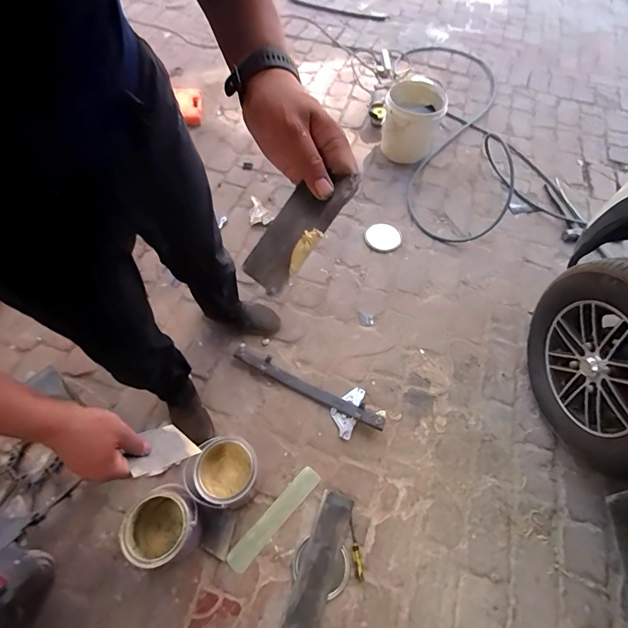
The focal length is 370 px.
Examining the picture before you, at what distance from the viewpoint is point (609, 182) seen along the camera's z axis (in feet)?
5.681

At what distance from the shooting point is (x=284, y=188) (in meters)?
1.701

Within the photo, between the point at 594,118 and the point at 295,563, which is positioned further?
the point at 594,118

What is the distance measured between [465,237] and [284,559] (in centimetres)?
136.9

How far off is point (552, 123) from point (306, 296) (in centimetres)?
179.2

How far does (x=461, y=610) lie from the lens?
933mm

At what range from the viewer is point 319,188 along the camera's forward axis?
0.349 metres

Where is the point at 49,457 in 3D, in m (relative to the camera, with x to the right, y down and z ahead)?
(-0.754, 0.409, 1.054)

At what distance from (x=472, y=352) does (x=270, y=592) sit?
947 millimetres

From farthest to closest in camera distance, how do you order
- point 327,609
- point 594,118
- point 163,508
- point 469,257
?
point 594,118
point 469,257
point 163,508
point 327,609

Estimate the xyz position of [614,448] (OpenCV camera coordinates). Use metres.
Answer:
(0.738, 0.330, 0.911)

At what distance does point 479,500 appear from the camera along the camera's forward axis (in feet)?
3.474

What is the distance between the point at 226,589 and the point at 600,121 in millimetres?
2652

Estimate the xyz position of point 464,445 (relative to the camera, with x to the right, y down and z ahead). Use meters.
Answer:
(0.462, 0.405, 1.138)

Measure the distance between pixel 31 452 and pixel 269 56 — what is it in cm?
121.9

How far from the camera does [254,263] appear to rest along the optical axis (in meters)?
0.375

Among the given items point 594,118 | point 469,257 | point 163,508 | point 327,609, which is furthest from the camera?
point 594,118

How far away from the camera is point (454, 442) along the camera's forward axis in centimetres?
114.3

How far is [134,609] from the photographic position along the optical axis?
90.5cm

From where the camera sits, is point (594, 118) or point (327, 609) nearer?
point (327, 609)

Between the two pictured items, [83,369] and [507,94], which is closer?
[83,369]

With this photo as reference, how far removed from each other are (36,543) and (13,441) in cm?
29.7

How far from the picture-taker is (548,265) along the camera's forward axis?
1494 mm
